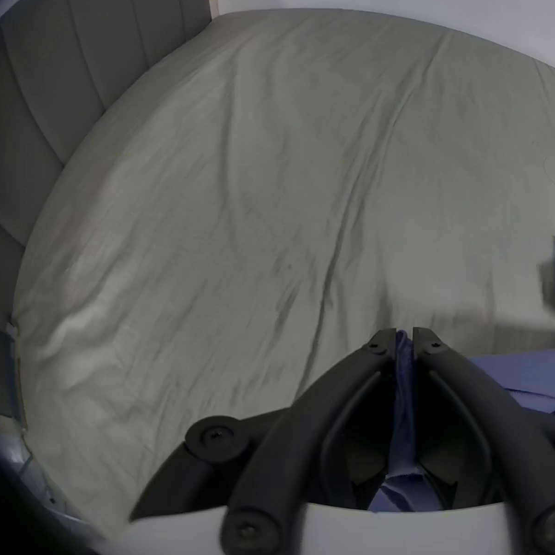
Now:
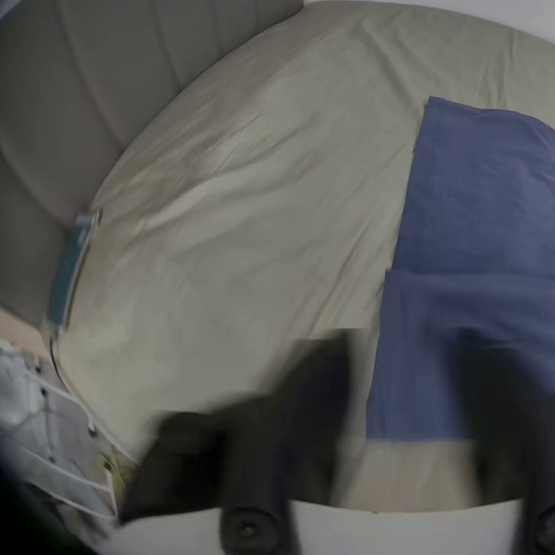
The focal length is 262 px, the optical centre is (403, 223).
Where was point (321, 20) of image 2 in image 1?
[205, 48]
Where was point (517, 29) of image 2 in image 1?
[453, 30]
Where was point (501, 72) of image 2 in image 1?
[395, 106]
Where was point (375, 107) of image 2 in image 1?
[188, 213]
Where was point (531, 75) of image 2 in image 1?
[445, 103]
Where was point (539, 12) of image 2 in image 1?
[480, 8]
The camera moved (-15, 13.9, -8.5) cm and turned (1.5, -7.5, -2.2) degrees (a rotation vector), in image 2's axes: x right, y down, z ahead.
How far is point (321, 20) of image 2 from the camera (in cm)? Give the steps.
Same point in image 1: (205, 48)
Lens distortion: too large to triangulate
Depth ≈ 52.9 cm
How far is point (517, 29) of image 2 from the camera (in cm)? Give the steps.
Same point in image 1: (453, 30)
Lens distortion: too large to triangulate
Depth ≈ 70.2 cm
